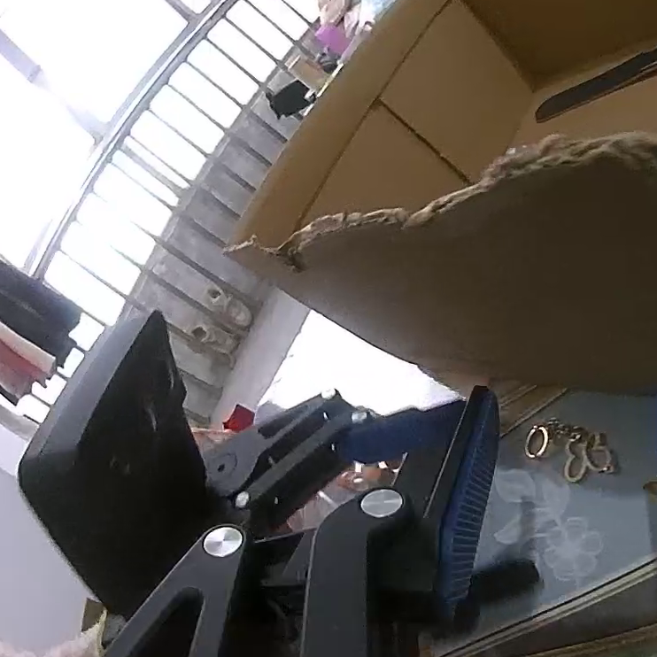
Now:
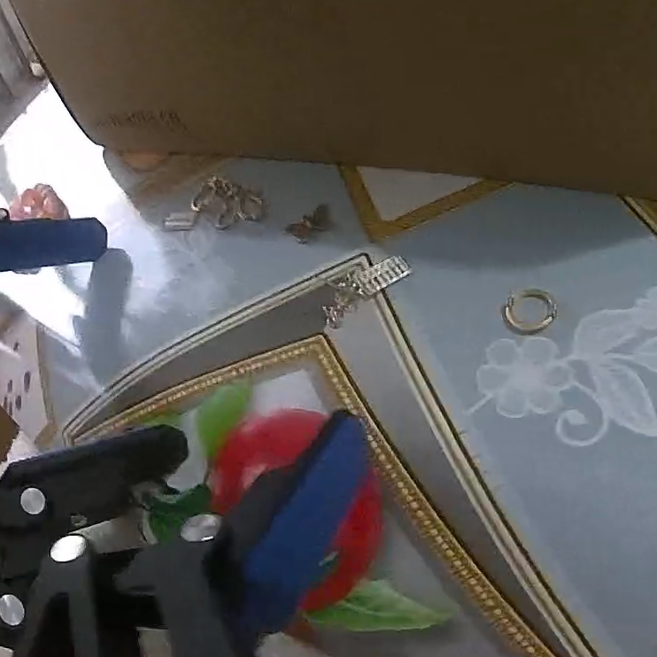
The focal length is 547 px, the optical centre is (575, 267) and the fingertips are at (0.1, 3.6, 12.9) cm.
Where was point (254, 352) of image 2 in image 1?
[634, 626]
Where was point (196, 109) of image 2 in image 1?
[493, 357]
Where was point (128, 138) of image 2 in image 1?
[438, 363]
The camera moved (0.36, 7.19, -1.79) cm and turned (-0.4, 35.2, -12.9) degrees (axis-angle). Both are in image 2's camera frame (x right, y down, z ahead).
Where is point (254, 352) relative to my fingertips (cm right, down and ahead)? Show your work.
Match in image 1: (634, 626)
Lens distortion: too large to triangulate
Estimated depth ≈ 13.2 cm
Right of the camera ≈ -8.9 cm
Down from the camera ≈ 2.4 cm
From the fingertips = (right, down, depth) − fingertips = (-8.9, 2.4, 13.2) − (0.1, 3.6, 12.9) = (-9.0, -1.2, 0.3) cm
Would the fingertips close on that exact spot? no
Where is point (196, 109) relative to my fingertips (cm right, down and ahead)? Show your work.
Match in image 1: (493, 357)
Lens distortion: too large to triangulate
Estimated depth ≈ 15.7 cm
Right of the camera ≈ -13.8 cm
Down from the camera ≈ -5.7 cm
From the fingertips = (right, down, depth) − fingertips = (-13.8, -5.7, 15.7) − (0.1, 3.6, 12.9) = (-13.9, -9.3, 2.8) cm
Would the fingertips close on that exact spot? no
